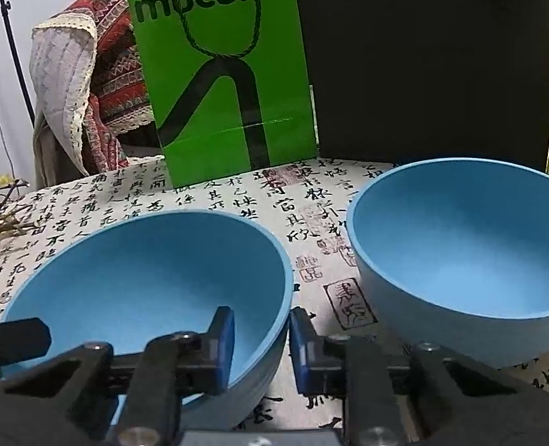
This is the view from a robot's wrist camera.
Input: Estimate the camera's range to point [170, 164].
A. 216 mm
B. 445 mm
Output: B.
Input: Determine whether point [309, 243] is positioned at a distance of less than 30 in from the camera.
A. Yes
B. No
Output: A.
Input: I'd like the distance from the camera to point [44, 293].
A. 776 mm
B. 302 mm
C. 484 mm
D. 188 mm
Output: D.
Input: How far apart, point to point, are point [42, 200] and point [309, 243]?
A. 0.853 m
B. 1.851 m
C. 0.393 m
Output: C.
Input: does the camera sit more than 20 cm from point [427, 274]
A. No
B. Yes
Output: B.
